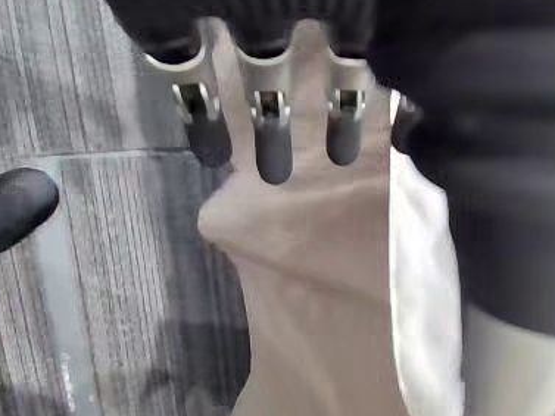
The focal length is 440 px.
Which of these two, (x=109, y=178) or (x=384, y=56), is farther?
(x=109, y=178)

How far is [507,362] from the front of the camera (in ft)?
0.216

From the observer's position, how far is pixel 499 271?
5.9cm

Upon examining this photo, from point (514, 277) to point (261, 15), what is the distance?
0.058 m

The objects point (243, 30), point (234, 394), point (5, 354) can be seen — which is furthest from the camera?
point (234, 394)

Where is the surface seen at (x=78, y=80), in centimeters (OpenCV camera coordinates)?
(-24.3, -15.7, 58.9)

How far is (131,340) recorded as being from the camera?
2.016 ft

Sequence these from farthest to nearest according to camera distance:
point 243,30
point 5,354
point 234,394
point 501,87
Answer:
1. point 234,394
2. point 5,354
3. point 243,30
4. point 501,87

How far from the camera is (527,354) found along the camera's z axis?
6.3 centimetres

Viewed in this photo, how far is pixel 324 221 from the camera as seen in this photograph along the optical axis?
284 mm

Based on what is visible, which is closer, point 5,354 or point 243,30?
point 243,30

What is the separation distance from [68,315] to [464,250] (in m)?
0.614

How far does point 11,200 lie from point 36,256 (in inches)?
2.89

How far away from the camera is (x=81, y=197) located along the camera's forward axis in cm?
59.3

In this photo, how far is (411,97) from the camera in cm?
5.9

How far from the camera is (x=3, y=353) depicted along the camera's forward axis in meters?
0.563

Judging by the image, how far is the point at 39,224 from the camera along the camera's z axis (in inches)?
22.59

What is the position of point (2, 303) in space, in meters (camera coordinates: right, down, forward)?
(-0.326, 0.116, 0.564)

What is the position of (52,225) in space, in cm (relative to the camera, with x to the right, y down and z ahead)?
(-27.6, 2.3, 58.1)

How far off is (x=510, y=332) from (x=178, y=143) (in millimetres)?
603

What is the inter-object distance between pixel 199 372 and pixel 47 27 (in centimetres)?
48.5

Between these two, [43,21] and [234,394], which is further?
[234,394]

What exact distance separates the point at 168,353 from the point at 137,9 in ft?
1.996
